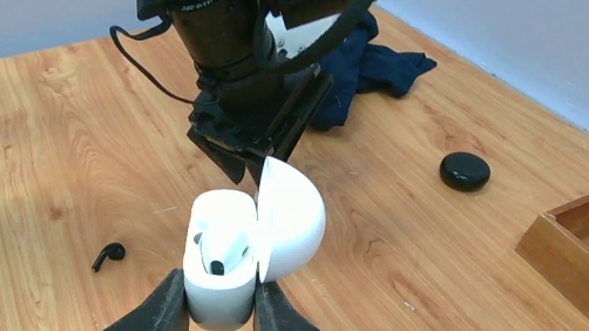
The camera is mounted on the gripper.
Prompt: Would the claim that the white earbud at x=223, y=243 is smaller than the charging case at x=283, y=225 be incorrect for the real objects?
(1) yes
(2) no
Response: (2)

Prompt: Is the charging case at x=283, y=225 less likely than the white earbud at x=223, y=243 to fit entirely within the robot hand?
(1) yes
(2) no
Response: (1)

